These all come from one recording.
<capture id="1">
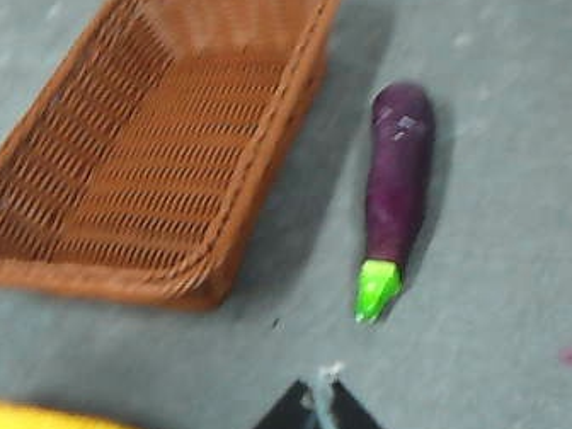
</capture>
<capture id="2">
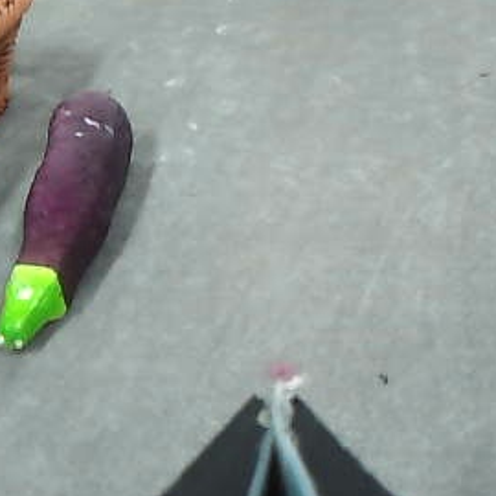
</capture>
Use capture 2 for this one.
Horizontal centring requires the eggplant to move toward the right.
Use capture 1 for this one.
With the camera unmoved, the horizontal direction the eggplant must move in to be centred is left.
